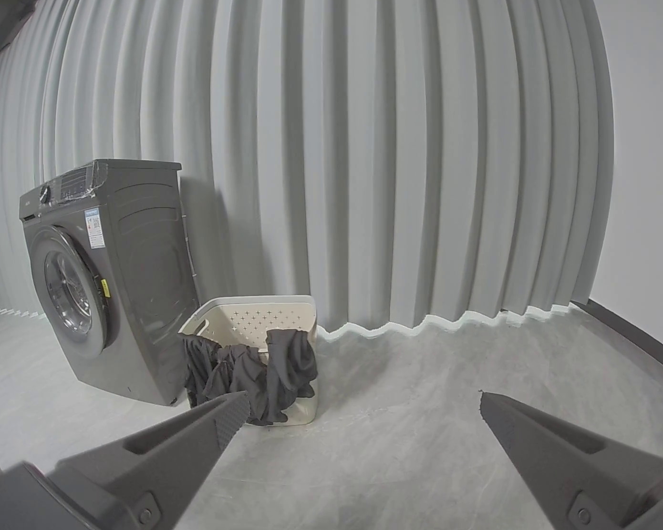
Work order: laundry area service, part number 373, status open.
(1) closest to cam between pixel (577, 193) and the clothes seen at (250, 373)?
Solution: The clothes seen at (250, 373) is the nearer one.
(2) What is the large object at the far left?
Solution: A grey front-loading washing machine.
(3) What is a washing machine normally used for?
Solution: It is normally used for washing clothes and other fabrics.
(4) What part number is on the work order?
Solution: The part number on the work order is 373.
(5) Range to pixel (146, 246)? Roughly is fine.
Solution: About 721mm.
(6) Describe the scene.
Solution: A grey front-loading washing machine stands on a pale floor beside a cream basket with dark clothes hanging over its edge. Pale, curtain-like folds cover the background, with a plain white wall on the right. Two dark gripper fingers reach in from the bottom corners.
